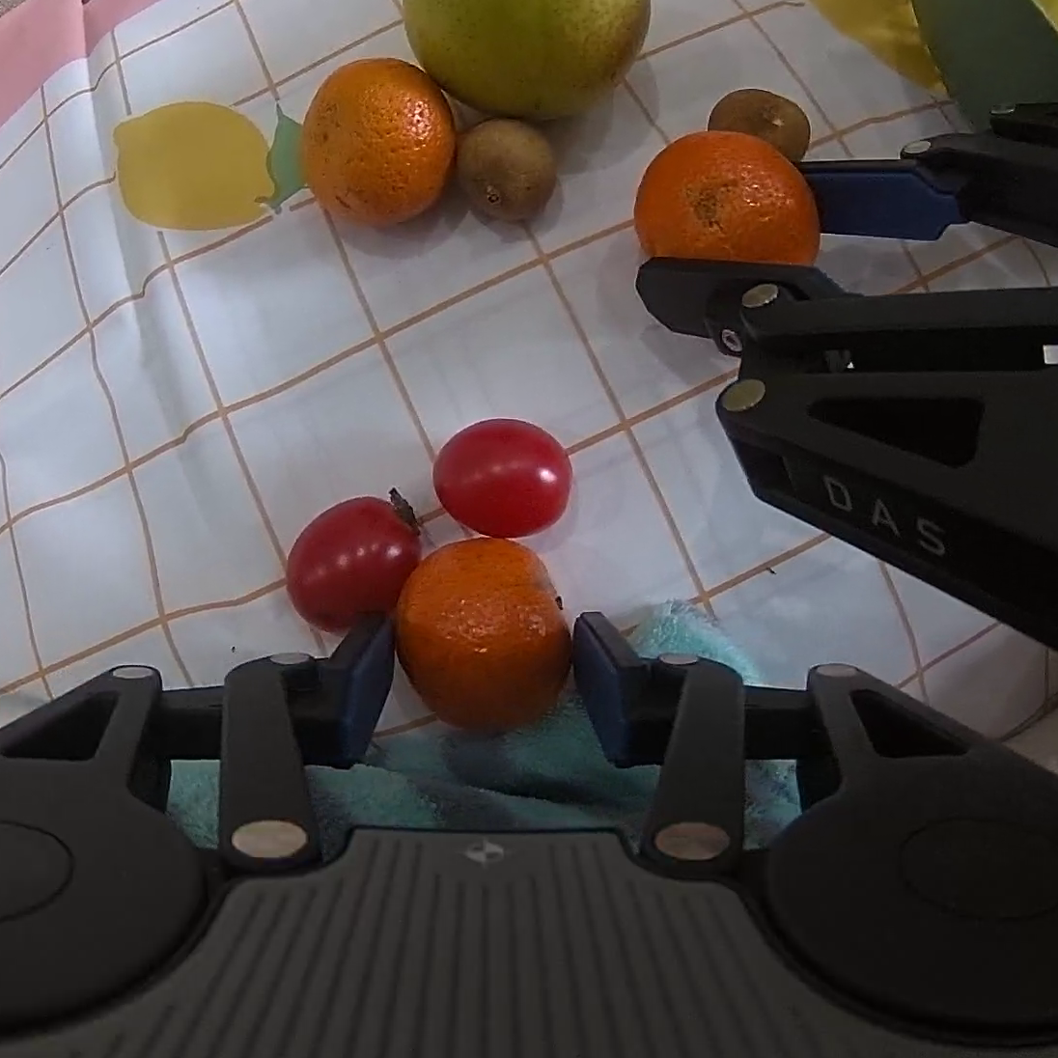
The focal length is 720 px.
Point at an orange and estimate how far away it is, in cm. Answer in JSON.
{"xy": [482, 631], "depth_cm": 13.4}
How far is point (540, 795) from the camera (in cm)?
15.6
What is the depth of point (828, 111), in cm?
17.8
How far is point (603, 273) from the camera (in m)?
0.185
